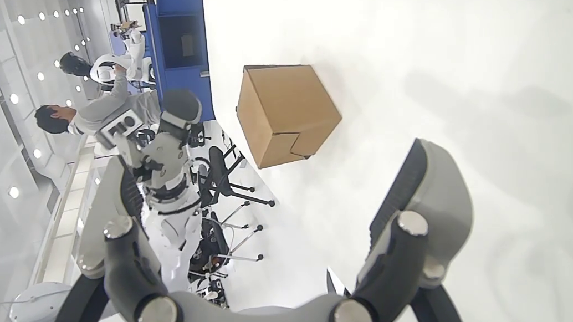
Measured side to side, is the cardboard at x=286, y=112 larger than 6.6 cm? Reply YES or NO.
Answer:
YES
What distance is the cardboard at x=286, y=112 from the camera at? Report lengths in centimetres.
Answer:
Roughly 27.0 cm from the viewpoint.
